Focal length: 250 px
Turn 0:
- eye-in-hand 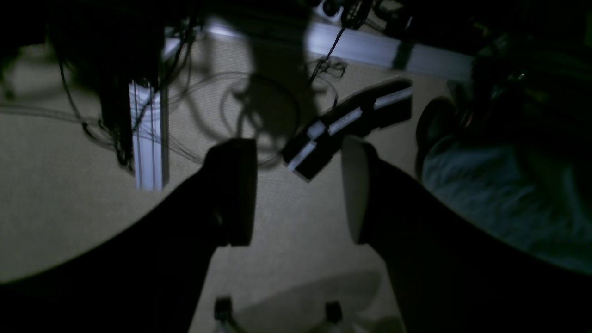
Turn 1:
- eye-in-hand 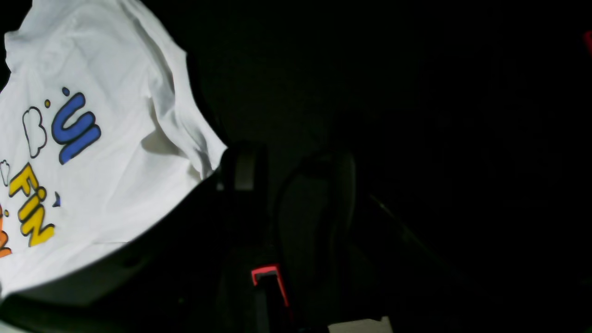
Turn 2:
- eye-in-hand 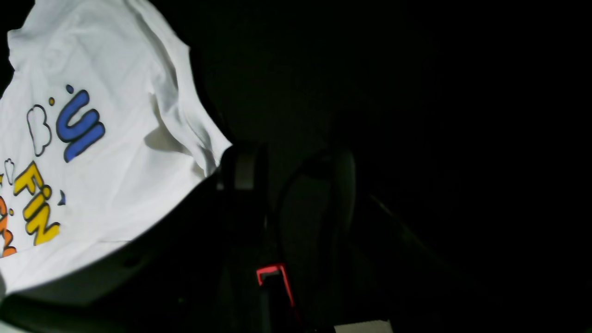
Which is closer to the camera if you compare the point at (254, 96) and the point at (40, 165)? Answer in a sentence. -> That would be the point at (254, 96).
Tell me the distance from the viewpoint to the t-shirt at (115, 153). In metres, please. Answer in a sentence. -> The camera is 0.281 m from the t-shirt at (115, 153).
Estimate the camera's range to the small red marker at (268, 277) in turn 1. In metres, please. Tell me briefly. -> Maybe 0.238 m.
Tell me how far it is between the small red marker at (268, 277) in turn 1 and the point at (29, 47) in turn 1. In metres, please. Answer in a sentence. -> It's about 0.421 m.
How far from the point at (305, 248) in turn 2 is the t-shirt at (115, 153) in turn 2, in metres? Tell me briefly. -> roughly 0.233 m
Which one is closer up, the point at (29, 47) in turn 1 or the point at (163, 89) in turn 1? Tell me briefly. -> The point at (163, 89) in turn 1.
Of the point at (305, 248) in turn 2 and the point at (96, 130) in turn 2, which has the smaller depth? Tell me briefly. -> Going with the point at (305, 248) in turn 2.
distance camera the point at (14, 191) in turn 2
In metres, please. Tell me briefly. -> 0.329 m or so.
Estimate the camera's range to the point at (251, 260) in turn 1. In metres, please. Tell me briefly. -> Estimated at 0.246 m.
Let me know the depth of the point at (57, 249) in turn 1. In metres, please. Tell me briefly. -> Close to 0.300 m.
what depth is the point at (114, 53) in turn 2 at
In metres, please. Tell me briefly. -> 0.287 m.
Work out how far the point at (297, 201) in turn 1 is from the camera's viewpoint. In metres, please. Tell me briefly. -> 0.235 m or so.
